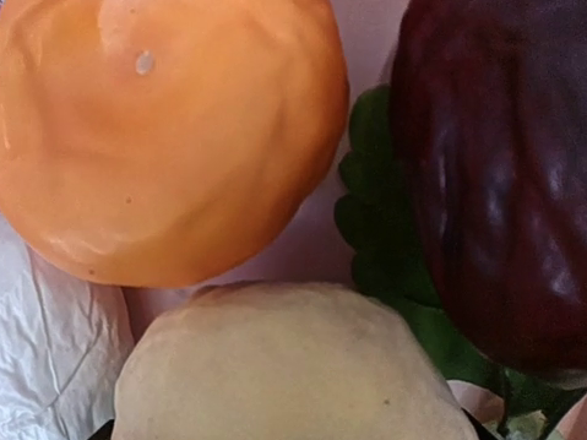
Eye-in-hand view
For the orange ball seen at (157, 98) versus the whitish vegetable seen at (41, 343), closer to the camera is the orange ball.
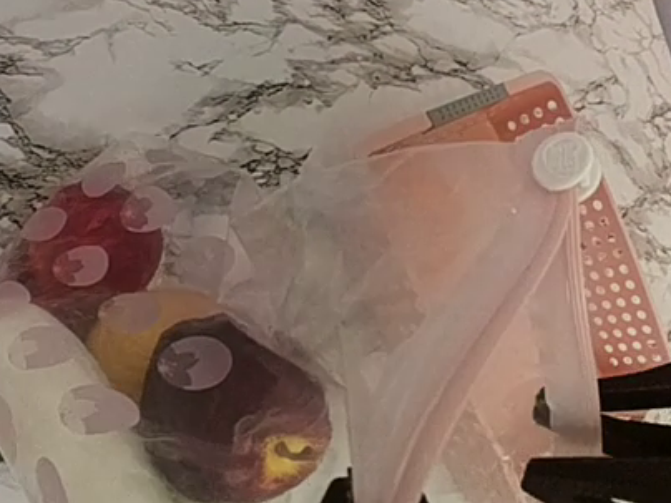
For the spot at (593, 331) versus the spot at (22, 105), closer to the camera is the spot at (22, 105).
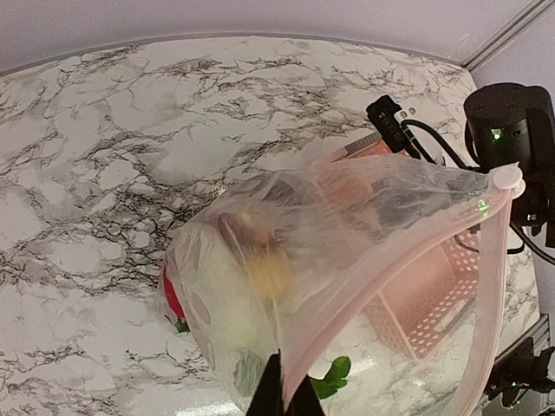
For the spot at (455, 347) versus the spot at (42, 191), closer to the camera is the spot at (42, 191).
